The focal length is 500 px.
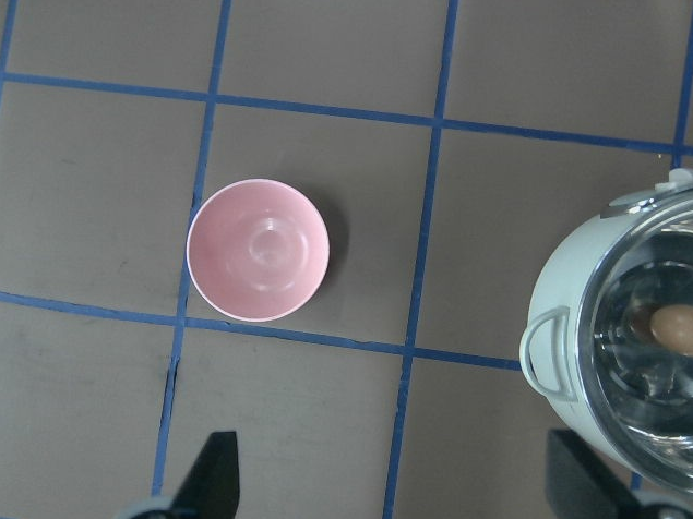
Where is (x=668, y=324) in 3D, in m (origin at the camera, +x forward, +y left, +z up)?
(0.434, -0.280, -0.056)

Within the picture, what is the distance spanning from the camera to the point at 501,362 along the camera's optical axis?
512 millimetres

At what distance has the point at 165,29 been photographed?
0.548 metres

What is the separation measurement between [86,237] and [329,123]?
0.287m

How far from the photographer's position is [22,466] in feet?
1.772

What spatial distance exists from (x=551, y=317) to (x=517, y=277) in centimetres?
12.4

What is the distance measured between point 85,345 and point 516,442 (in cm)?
46.1

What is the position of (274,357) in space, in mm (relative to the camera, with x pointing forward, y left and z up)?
(527, 75, -102)

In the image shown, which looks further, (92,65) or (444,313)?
(92,65)

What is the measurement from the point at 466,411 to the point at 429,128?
0.294m

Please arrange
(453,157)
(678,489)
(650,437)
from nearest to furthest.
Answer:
(678,489)
(650,437)
(453,157)

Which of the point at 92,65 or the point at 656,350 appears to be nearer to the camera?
the point at 656,350

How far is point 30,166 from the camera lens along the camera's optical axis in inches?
21.74

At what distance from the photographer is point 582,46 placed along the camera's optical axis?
0.518m

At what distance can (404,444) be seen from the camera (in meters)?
0.515

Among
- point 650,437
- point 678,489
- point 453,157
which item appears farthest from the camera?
point 453,157

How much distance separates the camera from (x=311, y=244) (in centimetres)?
50.6

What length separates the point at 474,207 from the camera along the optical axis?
0.519 meters

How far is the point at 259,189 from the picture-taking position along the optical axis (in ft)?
1.594

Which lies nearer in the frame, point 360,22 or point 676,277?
point 676,277

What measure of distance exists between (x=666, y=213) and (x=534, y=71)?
8.55 inches

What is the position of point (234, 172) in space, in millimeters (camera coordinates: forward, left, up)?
(537, 119, 92)

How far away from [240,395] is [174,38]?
0.389m
